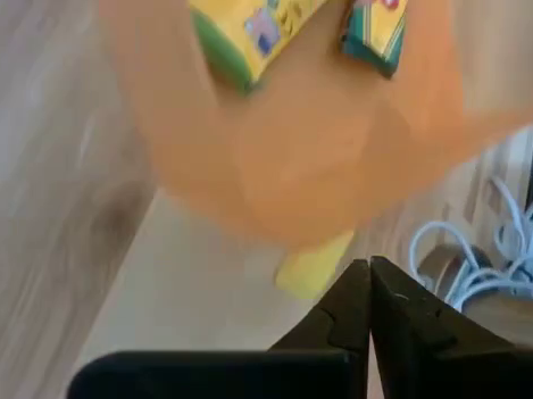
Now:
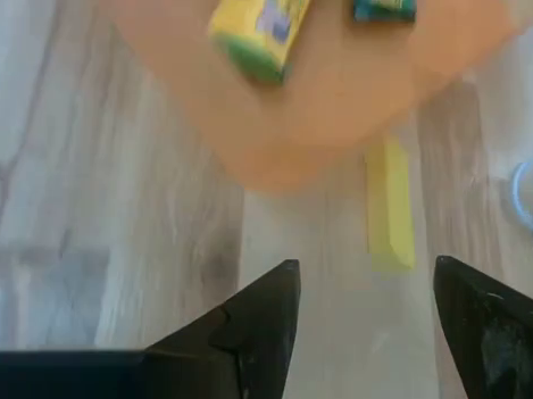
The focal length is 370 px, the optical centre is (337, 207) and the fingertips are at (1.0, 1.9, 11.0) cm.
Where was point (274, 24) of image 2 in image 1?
[262, 33]
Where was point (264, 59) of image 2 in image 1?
[236, 62]
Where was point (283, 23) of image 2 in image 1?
[272, 35]
